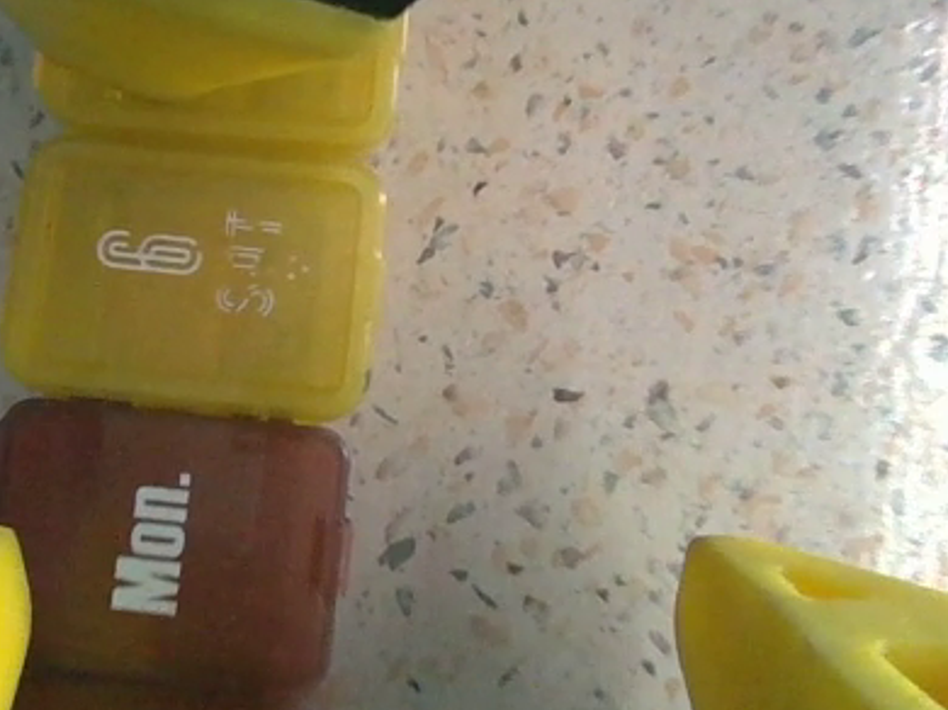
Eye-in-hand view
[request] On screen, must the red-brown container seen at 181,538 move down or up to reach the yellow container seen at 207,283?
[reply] Up
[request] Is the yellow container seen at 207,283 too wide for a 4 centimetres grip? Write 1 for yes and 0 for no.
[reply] 0
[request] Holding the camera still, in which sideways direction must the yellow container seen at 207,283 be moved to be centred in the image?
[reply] Right
